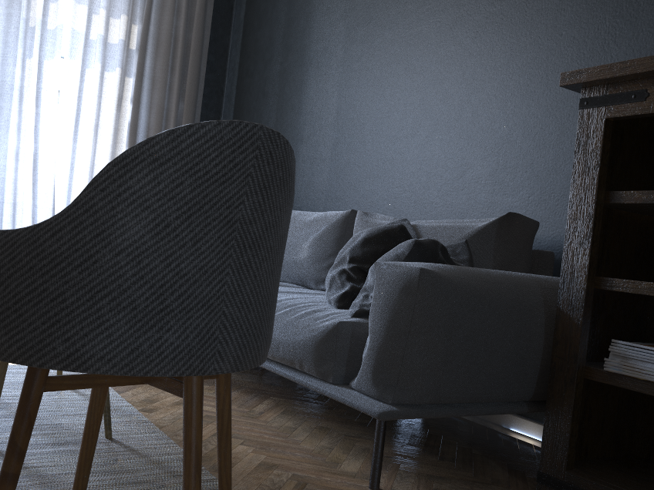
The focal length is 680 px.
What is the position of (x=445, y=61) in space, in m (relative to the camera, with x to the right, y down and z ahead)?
(0.53, -0.82, 3.05)

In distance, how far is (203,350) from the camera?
1.21 meters

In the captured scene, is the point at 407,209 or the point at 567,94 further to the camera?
the point at 407,209

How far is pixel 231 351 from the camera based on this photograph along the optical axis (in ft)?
4.14

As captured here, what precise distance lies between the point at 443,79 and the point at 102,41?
2472mm

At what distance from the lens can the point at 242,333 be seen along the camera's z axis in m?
1.28

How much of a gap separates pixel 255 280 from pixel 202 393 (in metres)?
0.23

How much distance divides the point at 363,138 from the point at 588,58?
1326 millimetres

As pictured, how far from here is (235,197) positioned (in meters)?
1.20

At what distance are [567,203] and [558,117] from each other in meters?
0.33

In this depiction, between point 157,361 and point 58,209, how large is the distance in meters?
3.49

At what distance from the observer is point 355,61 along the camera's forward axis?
365 centimetres

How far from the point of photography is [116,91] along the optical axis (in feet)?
14.7

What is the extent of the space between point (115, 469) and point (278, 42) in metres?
3.32

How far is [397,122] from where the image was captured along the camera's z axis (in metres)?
3.29

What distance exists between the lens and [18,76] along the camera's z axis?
4132 millimetres

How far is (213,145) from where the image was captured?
1.15 m

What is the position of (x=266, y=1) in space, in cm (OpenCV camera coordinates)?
(-41, -165, 464)

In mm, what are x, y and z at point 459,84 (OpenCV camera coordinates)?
(570, -693, 2959)

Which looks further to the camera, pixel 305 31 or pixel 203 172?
pixel 305 31

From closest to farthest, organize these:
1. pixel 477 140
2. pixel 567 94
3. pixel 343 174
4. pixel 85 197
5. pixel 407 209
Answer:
pixel 85 197 < pixel 567 94 < pixel 477 140 < pixel 407 209 < pixel 343 174

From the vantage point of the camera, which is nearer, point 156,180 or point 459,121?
point 156,180

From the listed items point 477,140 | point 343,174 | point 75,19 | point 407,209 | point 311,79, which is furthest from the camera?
point 75,19
